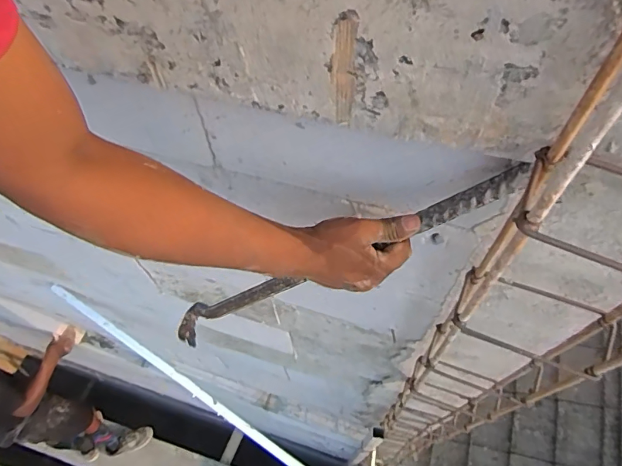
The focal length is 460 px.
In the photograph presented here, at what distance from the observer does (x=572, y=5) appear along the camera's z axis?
0.233 metres

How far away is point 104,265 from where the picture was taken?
1.093 meters

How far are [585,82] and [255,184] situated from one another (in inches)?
13.83

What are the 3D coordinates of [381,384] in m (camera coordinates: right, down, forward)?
(0.184, 0.396, 1.206)

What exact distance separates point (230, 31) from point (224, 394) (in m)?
2.127

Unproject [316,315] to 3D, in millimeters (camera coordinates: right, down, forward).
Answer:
(12, 162, 909)

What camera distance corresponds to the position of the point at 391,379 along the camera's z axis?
1.137 meters

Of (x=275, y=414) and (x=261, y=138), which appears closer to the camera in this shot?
(x=261, y=138)

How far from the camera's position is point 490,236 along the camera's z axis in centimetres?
48.2

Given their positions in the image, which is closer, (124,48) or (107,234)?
(107,234)

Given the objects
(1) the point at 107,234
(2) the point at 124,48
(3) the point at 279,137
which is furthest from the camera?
(3) the point at 279,137

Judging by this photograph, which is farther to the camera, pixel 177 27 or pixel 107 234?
pixel 177 27

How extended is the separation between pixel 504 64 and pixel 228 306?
1.476ft

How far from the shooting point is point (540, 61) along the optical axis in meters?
0.267

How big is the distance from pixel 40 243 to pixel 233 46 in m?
0.893

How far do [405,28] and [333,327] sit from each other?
734mm

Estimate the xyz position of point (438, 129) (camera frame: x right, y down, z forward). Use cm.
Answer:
(9.3, -7.6, 33.8)

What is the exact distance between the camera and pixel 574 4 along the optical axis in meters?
0.233

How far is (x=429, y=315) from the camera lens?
717mm

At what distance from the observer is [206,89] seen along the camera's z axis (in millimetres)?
384

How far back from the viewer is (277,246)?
15.61 inches

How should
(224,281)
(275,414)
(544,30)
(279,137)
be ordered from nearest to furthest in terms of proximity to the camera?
1. (544,30)
2. (279,137)
3. (224,281)
4. (275,414)

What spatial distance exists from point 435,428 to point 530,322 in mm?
873
